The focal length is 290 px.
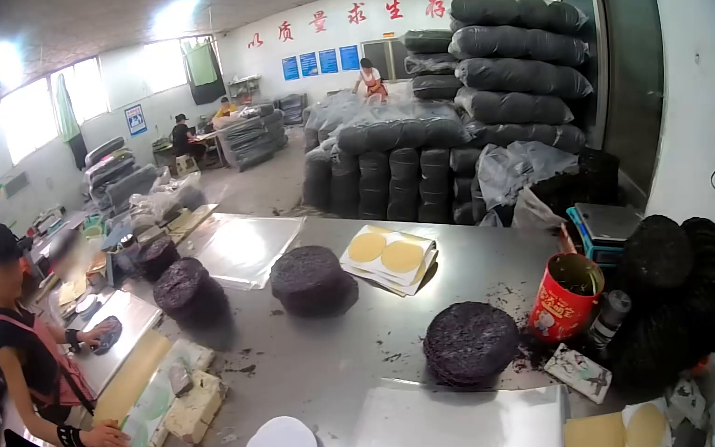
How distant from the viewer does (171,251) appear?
1083mm

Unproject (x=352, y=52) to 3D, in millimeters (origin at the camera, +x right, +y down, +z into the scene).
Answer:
(-103, -3787, 5502)

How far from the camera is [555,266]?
2.067 feet

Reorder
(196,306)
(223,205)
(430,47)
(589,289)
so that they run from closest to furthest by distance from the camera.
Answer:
1. (589,289)
2. (196,306)
3. (223,205)
4. (430,47)

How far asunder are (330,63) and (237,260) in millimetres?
6482

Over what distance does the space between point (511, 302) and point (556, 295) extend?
0.662 feet

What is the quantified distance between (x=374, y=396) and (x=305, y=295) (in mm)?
324

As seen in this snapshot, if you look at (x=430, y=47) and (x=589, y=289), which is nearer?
(x=589, y=289)

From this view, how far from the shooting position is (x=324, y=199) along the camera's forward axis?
82.77 inches

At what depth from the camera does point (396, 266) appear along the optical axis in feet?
2.915

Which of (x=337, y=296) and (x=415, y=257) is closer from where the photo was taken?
(x=337, y=296)

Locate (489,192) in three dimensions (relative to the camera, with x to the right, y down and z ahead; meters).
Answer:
(0.683, -0.159, 1.364)

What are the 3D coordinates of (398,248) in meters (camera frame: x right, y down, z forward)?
(0.137, 0.083, 0.938)

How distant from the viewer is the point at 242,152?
4089 millimetres

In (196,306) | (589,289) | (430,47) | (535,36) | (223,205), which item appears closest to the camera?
(589,289)

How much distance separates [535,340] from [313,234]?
0.913 m

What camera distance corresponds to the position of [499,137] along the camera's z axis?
1.540 meters

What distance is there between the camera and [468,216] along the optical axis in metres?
1.770

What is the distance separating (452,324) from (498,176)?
1.020 meters

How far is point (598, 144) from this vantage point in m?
1.075

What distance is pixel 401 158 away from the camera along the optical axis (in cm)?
178.5

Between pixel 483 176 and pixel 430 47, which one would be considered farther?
pixel 430 47

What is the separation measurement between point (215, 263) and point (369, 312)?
2.405ft
